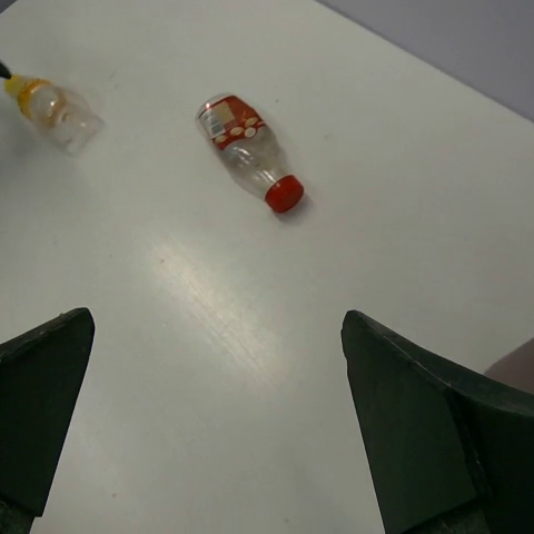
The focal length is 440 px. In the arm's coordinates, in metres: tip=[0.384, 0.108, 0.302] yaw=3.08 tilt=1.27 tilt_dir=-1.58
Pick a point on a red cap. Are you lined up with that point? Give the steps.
Red cap: at (285, 194)
Going straight down, the gripper lands at: (283, 399)
Error right in the image ~ 0.013 m
Error up in the image ~ 0.193 m
Image right, in the arm's axes = (cos(yaw), sin(yaw)) = (cos(3.08), sin(3.08)) = (-0.998, 0.062)
Image up, in the arm's axes = (-sin(yaw), cos(yaw)) = (-0.062, -0.998)
Move = error right * image right + error up * image up = 0.013 * (-0.998, 0.062) + 0.193 * (-0.062, -0.998) = (-0.025, -0.192) m
Target = tip + move = (0.384, 0.108) + (-0.025, -0.192) = (0.359, -0.084) m
Length of the move = sqrt((-0.025)**2 + (-0.192)**2) = 0.194 m
Lined up (within 0.02 m)? 0.194 >= 0.02, so no
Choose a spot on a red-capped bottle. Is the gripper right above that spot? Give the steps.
Red-capped bottle: at (240, 136)
Going straight down, the gripper lands at: (283, 399)
Error right in the image ~ -0.030 m
Error up in the image ~ 0.264 m
Image right, in the arm's axes = (cos(yaw), sin(yaw)) = (cos(3.08), sin(3.08)) = (-0.998, 0.062)
Image up, in the arm's axes = (-sin(yaw), cos(yaw)) = (-0.062, -0.998)
Move = error right * image right + error up * image up = -0.030 * (-0.998, 0.062) + 0.264 * (-0.062, -0.998) = (0.014, -0.265) m
Target = tip + move = (0.384, 0.108) + (0.014, -0.265) = (0.398, -0.157) m
Length of the move = sqrt(0.014**2 + (-0.265)**2) = 0.265 m
Lined up (within 0.02 m)? 0.265 >= 0.02, so no
